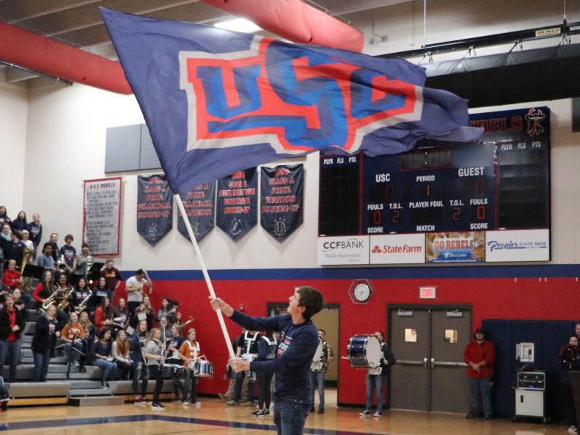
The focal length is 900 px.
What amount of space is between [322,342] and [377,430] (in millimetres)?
3462

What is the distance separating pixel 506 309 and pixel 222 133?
13.4 m

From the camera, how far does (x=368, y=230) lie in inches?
836

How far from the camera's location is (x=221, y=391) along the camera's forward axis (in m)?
23.0

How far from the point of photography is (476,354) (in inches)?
760

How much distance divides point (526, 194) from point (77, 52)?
36.5ft

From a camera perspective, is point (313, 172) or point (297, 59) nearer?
point (297, 59)

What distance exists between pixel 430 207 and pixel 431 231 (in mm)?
547

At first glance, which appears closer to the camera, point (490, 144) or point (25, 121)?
point (490, 144)

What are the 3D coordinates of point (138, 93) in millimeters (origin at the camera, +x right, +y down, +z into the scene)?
(-1212, -990, 7075)

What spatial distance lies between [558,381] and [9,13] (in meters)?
15.0

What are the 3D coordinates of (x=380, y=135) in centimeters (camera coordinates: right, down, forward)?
(90, -82, 902)

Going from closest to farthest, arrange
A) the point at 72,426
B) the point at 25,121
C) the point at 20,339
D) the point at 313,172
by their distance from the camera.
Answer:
1. the point at 72,426
2. the point at 20,339
3. the point at 313,172
4. the point at 25,121

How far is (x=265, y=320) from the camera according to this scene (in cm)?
713

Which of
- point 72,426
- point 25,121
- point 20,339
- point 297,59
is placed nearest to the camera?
point 297,59

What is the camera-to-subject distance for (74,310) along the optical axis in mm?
21865

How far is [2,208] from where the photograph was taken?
23.2 meters

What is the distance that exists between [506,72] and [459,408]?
7.46 meters

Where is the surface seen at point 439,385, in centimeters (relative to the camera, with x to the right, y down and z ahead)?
(334, 376, 2043)

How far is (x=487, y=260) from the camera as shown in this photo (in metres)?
19.7

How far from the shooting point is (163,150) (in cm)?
710

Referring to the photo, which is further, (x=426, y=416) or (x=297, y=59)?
(x=426, y=416)

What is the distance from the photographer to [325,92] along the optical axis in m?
8.74
